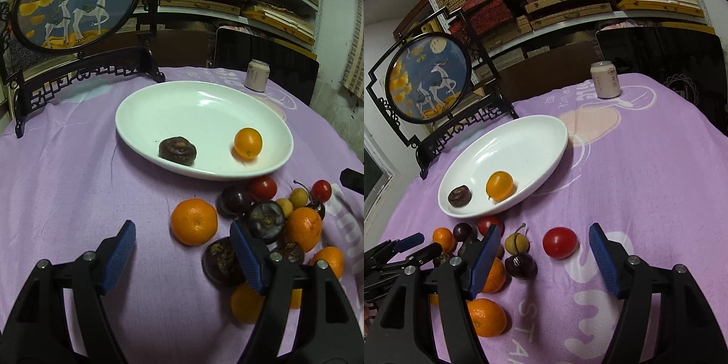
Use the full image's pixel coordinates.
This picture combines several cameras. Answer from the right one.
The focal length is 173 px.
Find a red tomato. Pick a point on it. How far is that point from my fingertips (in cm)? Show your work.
Where the fingertips would meet: at (547, 230), depth: about 12.9 cm
Red tomato: at (559, 242), depth: about 14.4 cm
Ahead = object depth - fingertip depth = 14.4 - 12.9 = 1.5 cm
Right of the fingertips: about 1.1 cm
Down from the fingertips: about 1.5 cm
Straight-line distance = sqrt(ahead^2 + right^2 + down^2) = sqrt(1.5^2 + 1.1^2 + 1.5^2) = 2.4 cm
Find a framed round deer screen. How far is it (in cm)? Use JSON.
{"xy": [429, 75], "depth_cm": 35.7}
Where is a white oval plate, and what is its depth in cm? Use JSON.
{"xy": [562, 134], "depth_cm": 26.0}
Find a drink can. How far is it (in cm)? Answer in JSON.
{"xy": [605, 80], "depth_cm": 33.2}
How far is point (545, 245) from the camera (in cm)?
15.0
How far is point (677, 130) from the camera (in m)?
0.198
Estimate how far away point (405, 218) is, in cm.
34.6
